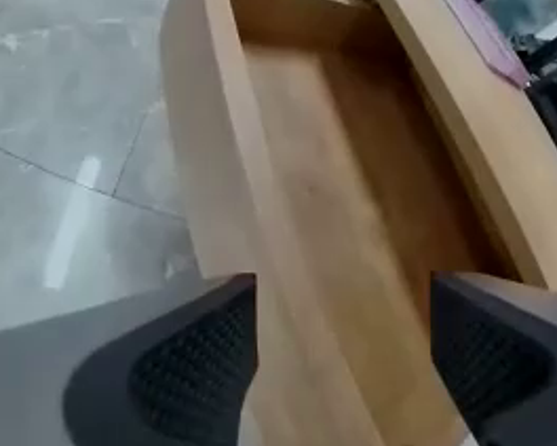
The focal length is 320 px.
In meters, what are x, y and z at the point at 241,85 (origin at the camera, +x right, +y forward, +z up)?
(-0.021, 0.149, 0.066)

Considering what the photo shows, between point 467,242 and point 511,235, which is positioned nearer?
point 511,235

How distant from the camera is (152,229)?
521 millimetres

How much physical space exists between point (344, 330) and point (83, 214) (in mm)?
414

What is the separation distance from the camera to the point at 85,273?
1.486ft

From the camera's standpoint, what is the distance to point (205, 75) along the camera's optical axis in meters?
0.161

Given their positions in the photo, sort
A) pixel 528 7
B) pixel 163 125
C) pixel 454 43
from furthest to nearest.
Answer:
pixel 528 7 > pixel 163 125 > pixel 454 43

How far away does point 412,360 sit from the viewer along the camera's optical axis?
0.251 meters

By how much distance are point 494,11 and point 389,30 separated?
1.437 meters

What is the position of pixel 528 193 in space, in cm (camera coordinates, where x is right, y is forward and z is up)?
(21.1, 22.2, 1.2)

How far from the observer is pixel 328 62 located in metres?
0.296

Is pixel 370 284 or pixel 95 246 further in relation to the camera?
pixel 95 246

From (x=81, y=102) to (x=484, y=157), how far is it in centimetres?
58.9

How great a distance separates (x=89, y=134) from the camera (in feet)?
1.626

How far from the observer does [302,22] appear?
25.0cm

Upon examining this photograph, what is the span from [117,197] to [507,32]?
1815 millimetres

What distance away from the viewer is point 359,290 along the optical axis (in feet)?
0.823

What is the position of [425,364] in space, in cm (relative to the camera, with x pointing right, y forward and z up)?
(11.5, 25.4, -12.5)

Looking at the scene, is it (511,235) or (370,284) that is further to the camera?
(370,284)

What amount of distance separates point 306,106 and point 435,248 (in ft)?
0.611

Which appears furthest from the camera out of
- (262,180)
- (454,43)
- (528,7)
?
(528,7)

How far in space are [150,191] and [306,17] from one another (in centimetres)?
39.1

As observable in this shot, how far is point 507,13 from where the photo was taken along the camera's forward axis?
1.055 meters
